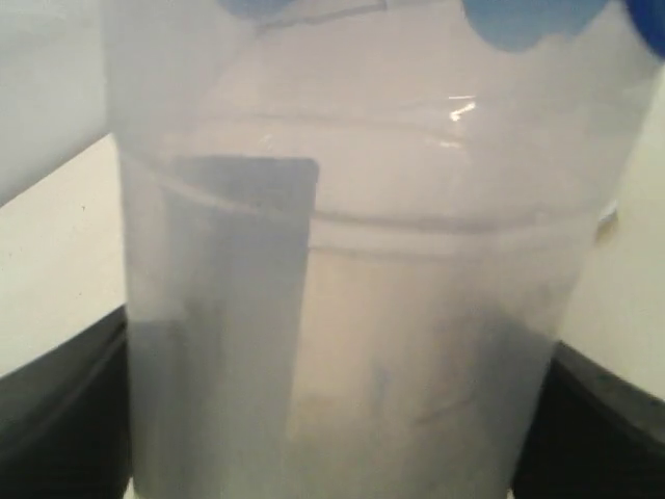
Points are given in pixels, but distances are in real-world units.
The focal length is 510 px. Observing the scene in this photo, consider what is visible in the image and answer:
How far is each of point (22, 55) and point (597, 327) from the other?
1.711ft

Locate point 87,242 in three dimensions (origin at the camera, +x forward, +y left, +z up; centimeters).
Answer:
(35.1, 16.5, -1.1)

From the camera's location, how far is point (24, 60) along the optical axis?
0.485 metres

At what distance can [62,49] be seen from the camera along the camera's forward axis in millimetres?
530

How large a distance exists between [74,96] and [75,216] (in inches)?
8.28

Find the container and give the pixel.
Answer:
[342,260]

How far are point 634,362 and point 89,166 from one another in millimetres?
455

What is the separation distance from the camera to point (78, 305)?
0.288 metres

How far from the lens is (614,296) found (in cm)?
21.8

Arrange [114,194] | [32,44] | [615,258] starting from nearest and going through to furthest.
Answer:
[615,258] → [114,194] → [32,44]

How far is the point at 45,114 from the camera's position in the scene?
504 mm

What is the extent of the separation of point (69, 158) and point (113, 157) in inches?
2.94

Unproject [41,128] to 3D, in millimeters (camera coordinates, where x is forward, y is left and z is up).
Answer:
(499, 280, 95)

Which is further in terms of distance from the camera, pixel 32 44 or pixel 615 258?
pixel 32 44

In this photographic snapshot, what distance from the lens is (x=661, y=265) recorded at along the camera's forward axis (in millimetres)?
229

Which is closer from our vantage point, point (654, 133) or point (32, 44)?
point (654, 133)

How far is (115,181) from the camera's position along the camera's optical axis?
0.436m

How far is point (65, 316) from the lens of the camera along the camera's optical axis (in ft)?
0.925
